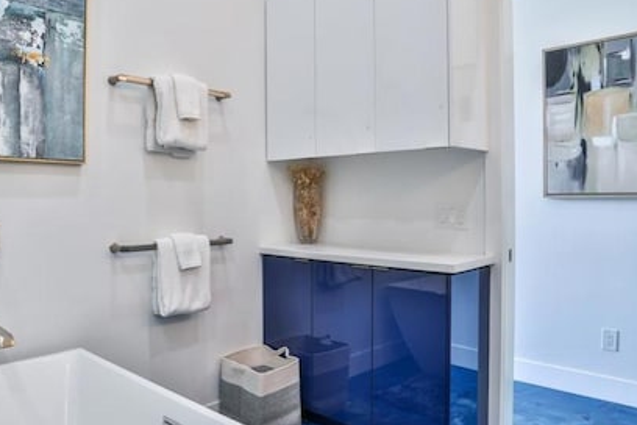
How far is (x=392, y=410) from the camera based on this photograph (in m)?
2.28

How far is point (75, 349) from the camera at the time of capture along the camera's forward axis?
6.37 ft

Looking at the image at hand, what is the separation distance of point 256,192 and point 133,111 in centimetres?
81

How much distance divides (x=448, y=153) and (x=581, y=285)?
1.34 m

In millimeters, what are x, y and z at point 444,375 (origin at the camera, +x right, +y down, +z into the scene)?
(493, 649, 2093)

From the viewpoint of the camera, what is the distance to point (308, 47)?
103 inches

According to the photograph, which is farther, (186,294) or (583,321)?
(583,321)

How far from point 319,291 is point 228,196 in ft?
2.18

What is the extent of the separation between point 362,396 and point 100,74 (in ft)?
5.98

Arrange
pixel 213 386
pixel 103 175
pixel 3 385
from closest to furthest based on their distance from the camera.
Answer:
pixel 3 385 < pixel 103 175 < pixel 213 386

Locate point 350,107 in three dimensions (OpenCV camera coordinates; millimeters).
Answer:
(145, -503, 2466)

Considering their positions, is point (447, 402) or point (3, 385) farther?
point (447, 402)

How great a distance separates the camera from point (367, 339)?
2342 millimetres

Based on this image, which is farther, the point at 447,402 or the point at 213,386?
the point at 213,386

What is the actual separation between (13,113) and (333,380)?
182cm

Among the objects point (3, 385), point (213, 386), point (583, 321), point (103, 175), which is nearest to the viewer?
point (3, 385)

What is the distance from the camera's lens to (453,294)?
209 cm

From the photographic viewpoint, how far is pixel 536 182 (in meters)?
3.32

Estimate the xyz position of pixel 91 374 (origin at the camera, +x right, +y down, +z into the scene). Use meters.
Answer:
(-0.83, 0.59, 1.80)

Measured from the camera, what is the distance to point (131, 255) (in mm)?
2191

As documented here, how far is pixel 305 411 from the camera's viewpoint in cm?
264

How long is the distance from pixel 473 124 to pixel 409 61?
15.0 inches

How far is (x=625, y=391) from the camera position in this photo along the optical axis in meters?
2.99
